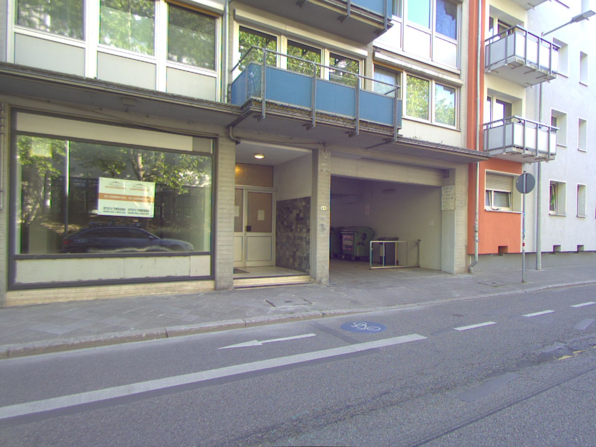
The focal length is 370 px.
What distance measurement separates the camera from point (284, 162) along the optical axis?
436 inches

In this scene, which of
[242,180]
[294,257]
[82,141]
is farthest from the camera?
[242,180]

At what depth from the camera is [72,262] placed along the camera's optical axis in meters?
7.10

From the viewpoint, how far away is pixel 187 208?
33.6ft

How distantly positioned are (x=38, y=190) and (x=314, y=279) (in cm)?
851

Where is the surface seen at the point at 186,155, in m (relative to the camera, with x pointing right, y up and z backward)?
(-2.52, 1.49, -8.51)

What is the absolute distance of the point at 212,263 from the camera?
829cm

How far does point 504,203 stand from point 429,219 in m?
3.35

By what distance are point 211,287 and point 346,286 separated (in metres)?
3.19

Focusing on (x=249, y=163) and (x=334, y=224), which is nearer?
(x=249, y=163)

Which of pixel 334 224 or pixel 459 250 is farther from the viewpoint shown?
pixel 334 224

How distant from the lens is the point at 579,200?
15.5 meters

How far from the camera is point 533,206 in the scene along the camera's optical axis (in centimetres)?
1372

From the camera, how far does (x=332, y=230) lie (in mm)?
16488

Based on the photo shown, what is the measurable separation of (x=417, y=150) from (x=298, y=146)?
11.8 ft

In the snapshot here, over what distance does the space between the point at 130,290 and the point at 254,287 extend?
100 inches

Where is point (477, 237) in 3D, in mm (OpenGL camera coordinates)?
(6138, -446, -12219)

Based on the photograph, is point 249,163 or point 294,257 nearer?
point 294,257

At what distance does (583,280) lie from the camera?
1116cm

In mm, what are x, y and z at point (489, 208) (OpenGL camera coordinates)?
(6684, 497, -12495)

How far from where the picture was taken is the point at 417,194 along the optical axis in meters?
13.4

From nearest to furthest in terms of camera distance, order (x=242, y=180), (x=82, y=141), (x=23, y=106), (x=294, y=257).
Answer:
(x=23, y=106)
(x=82, y=141)
(x=294, y=257)
(x=242, y=180)

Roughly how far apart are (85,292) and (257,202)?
5.41 meters
